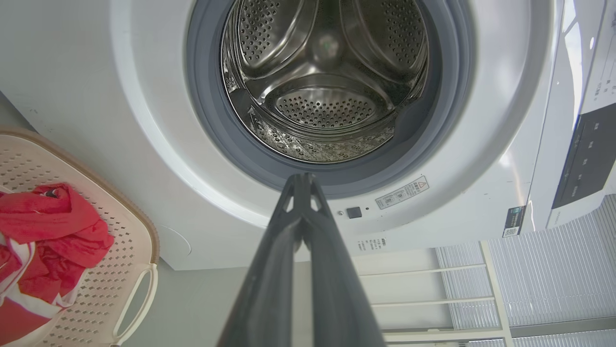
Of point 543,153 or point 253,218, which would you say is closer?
point 543,153

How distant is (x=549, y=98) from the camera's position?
24.6 centimetres

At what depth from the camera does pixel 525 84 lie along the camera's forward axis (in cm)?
24.8

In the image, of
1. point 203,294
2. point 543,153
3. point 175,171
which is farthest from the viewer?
point 203,294

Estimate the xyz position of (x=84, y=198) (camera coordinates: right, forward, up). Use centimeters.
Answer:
(-33.8, 35.0, -4.8)

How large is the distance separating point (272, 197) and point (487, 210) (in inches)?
12.88

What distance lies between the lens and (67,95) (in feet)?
1.028

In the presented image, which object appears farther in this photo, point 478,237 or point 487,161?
point 478,237

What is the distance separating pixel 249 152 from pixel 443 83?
0.279 metres

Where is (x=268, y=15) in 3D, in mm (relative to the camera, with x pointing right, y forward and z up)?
(-94, 592, 386)

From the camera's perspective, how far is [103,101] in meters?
0.312

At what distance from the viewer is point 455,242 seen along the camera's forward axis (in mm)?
384

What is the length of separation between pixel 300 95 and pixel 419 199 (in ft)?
1.510

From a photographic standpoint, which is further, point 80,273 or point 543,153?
point 80,273

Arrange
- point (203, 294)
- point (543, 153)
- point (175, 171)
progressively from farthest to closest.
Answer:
point (203, 294), point (175, 171), point (543, 153)

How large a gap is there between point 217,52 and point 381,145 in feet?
0.941

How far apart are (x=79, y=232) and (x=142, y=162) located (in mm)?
142

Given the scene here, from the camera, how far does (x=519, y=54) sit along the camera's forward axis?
23.9 centimetres

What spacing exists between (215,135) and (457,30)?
12.78 inches

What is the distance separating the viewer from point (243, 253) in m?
0.470

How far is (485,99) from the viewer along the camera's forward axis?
27.0 cm

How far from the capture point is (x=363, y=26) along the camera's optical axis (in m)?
0.568

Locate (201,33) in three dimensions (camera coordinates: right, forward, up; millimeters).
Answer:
(-121, 272, 156)
